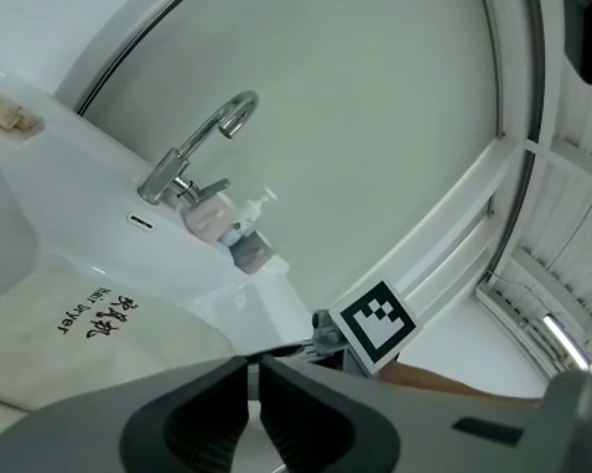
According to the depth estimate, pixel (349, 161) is 84.9 cm from the camera.
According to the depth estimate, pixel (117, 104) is 37.2 cm from the camera.
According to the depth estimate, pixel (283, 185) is 74.9 cm from the camera.
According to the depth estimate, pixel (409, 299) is 214.6 cm from the camera.
